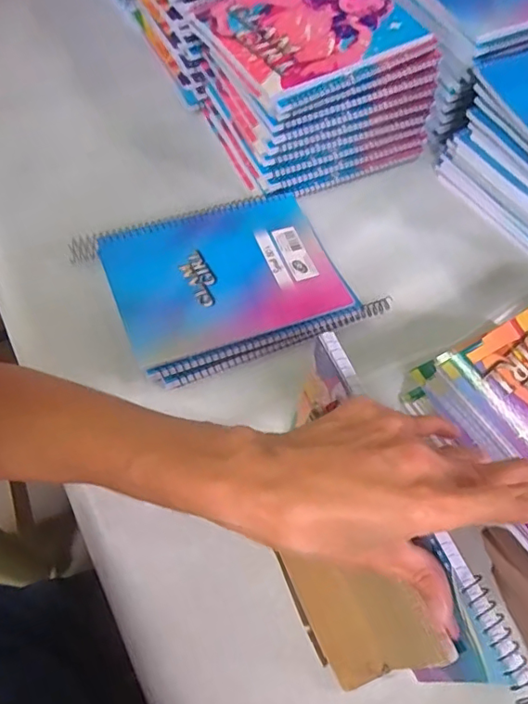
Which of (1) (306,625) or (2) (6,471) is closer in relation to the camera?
(2) (6,471)

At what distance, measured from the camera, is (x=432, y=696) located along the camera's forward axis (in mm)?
358

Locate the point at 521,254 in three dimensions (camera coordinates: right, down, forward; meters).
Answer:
(0.267, -0.099, 0.570)

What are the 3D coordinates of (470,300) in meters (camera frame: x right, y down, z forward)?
(0.204, -0.049, 0.538)

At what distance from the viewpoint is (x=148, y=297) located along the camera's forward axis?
0.487 meters

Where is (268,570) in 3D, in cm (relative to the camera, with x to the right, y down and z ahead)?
(0.3, 15.7, 38.2)

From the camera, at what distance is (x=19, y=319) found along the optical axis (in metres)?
0.506

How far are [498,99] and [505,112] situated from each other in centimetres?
1.4

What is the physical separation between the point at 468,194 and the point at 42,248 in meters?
0.450

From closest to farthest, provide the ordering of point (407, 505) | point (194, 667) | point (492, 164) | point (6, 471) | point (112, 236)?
point (407, 505) < point (6, 471) < point (194, 667) < point (112, 236) < point (492, 164)

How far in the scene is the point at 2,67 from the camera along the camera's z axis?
657mm

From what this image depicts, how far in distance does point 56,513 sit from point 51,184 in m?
0.908

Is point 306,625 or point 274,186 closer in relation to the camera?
point 306,625

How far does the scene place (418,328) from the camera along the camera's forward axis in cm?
51.3

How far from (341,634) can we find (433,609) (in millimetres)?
132

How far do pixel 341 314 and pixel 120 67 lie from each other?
16.03 inches

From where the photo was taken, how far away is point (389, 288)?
538 mm

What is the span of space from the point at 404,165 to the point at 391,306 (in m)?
0.200

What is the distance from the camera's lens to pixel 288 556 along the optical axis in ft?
1.249

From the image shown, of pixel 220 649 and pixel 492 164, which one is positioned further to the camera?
pixel 492 164

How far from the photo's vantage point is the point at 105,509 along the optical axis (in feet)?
1.331

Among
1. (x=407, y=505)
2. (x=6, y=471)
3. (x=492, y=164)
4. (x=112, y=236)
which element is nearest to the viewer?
(x=407, y=505)

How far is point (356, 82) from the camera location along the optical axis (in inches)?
21.46
